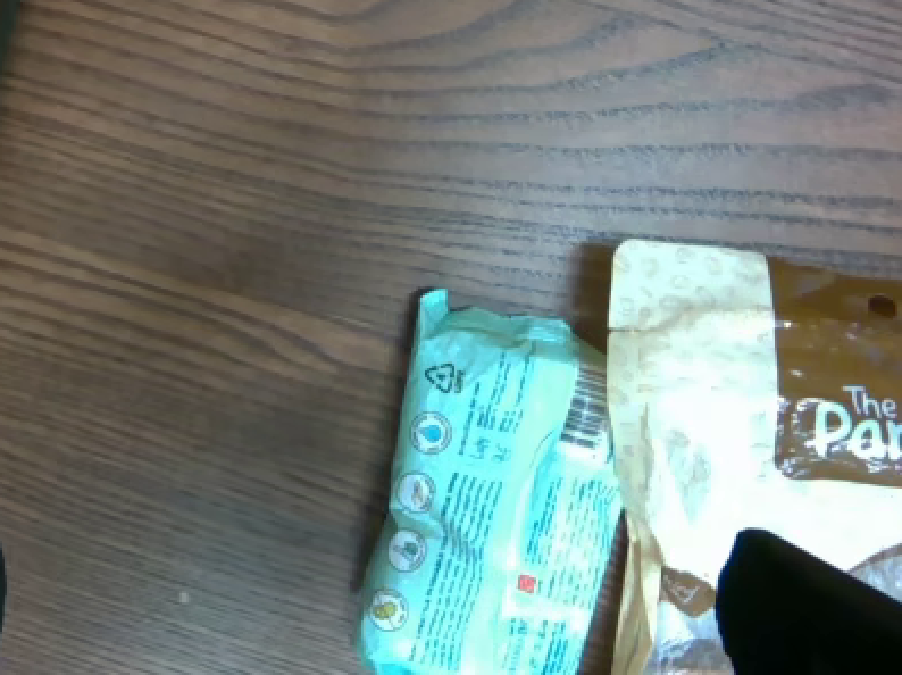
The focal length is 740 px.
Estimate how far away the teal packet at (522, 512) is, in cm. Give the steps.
True size: about 6.9 cm
Edge pixels: (393, 486), (611, 530)
Apparent size = sqrt((611 - 393)^2 + (530 - 486)^2) = 222 px
Distance = focal length * true size / apparent size = 740 * 6.9 / 222 = 23.0 cm
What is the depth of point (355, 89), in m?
0.25
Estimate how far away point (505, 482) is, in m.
0.23
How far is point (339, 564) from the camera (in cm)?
25.9
